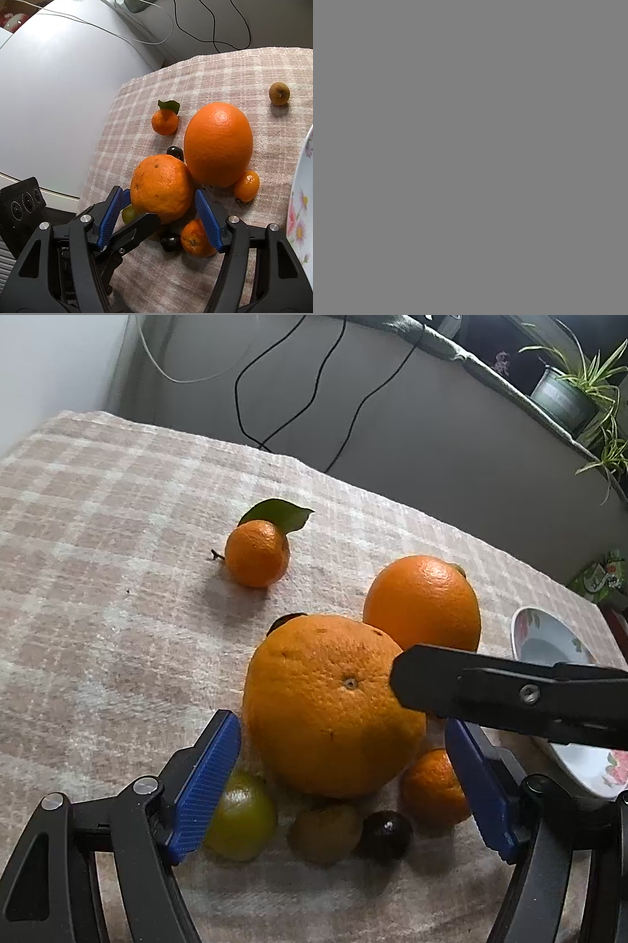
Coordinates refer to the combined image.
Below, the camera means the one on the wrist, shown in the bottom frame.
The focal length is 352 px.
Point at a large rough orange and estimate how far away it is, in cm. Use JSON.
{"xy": [332, 706], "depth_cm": 11.2}
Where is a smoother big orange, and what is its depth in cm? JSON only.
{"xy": [423, 603], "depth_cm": 16.5}
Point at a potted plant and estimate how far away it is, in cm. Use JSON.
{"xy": [574, 392], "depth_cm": 50.1}
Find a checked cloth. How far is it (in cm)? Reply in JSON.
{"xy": [67, 585], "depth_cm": 13.5}
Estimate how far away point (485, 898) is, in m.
0.13
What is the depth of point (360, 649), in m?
0.13
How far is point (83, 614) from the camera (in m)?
0.13
